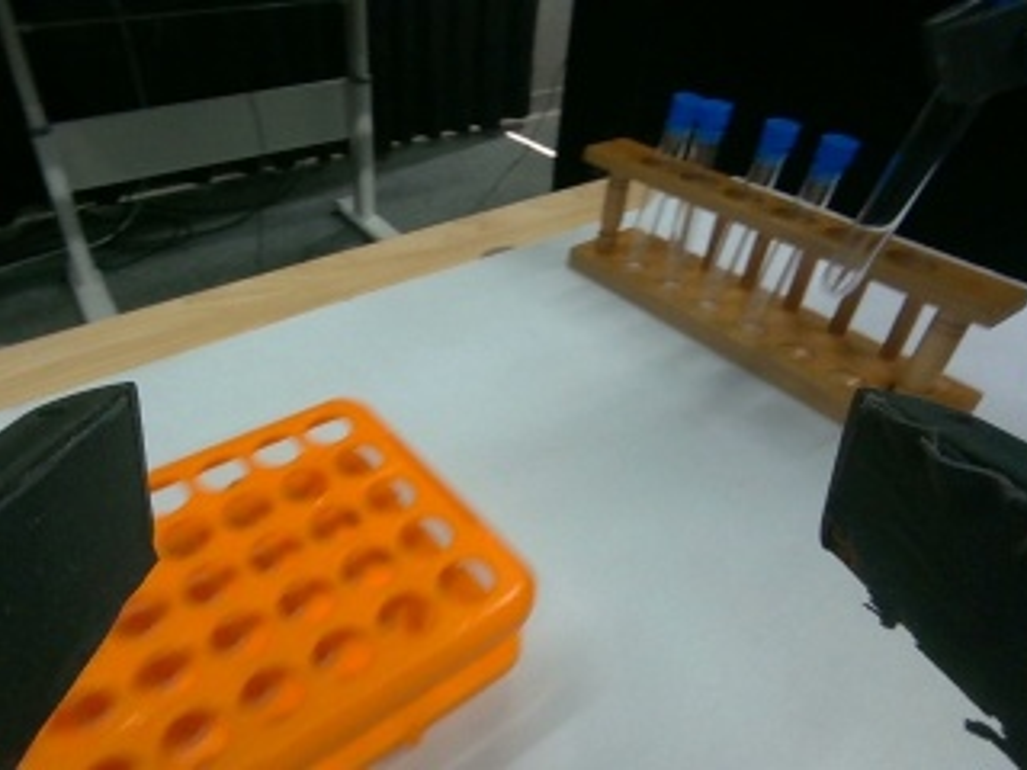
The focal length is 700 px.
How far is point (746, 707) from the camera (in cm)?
23.8
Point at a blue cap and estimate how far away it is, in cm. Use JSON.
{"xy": [839, 145], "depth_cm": 33.2}
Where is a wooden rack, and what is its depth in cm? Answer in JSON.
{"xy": [800, 344], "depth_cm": 39.1}
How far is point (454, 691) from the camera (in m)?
0.220
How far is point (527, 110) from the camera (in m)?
2.709
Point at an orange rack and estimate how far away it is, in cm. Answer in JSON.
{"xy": [322, 617], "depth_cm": 21.2}
